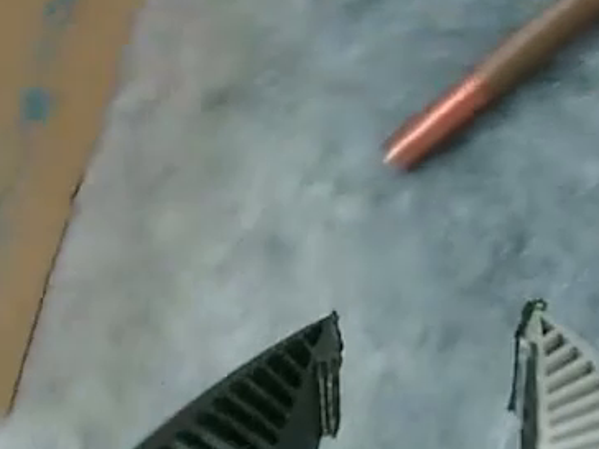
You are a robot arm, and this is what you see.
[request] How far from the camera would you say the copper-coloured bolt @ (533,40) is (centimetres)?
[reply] 15.7 cm
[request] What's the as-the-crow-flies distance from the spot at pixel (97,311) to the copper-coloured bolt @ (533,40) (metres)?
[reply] 0.135 m
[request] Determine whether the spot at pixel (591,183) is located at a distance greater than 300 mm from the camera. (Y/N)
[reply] N
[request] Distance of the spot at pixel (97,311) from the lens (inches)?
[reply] 8.4 in
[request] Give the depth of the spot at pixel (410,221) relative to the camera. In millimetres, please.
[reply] 176 mm
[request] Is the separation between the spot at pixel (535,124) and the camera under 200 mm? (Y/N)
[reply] Y
